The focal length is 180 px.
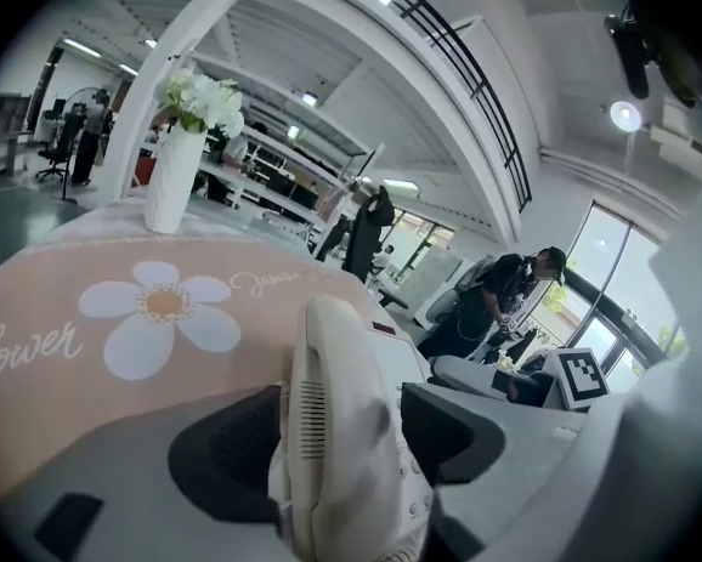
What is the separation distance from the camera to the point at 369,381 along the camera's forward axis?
10.4cm

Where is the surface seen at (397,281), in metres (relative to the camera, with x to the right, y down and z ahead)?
(1.294, -0.006, 5.012)

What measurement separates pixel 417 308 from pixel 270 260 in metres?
3.85

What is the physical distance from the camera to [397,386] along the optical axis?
16.8 cm

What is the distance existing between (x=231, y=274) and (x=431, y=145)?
130.35 inches

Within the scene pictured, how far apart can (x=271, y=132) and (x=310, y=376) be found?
6699 millimetres

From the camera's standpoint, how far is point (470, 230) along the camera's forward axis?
372.7 cm

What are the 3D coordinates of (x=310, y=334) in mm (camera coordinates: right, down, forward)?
(-33, 43, 141)

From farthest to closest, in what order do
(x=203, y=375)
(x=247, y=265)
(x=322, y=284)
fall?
(x=322, y=284) → (x=247, y=265) → (x=203, y=375)

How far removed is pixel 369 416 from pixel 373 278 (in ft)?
15.72

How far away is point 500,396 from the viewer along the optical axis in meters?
0.11

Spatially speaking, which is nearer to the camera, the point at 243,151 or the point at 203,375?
the point at 203,375

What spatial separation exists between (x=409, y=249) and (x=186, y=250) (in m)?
5.18

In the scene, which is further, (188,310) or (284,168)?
(284,168)

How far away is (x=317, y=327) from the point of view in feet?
0.45

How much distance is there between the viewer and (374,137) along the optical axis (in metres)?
3.08

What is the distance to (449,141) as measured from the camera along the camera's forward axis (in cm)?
169.0

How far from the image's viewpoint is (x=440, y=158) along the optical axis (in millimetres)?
2556

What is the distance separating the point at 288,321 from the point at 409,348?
170mm

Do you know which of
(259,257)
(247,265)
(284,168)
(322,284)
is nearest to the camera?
(247,265)

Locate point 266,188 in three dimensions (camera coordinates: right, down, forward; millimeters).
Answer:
(-900, -1009, 1775)

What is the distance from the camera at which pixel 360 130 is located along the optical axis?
3082 millimetres

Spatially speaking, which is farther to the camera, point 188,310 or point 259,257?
point 259,257
